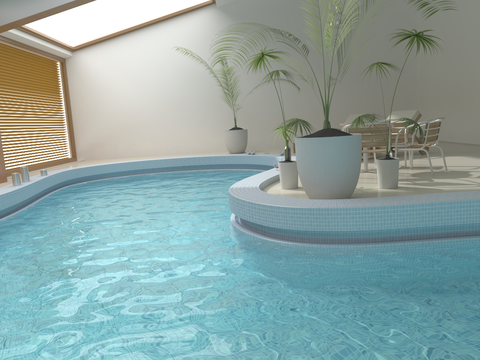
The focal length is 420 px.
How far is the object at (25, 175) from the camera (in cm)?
690.2
